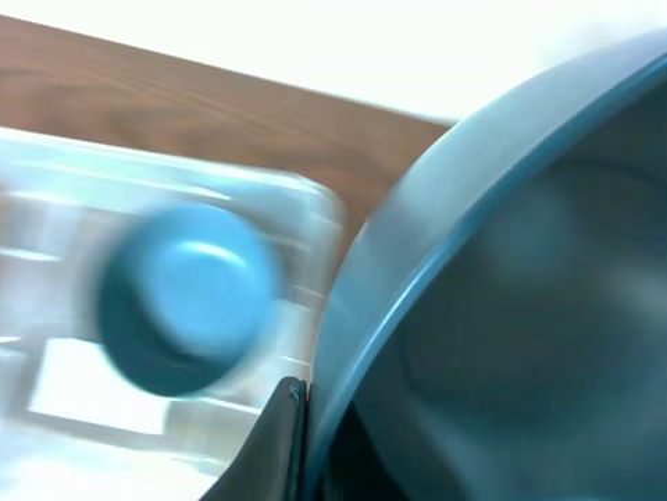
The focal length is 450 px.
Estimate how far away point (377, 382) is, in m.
0.126
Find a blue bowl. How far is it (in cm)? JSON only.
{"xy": [191, 277], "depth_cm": 42.9}
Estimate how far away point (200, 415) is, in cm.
44.3
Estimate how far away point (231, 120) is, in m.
0.542
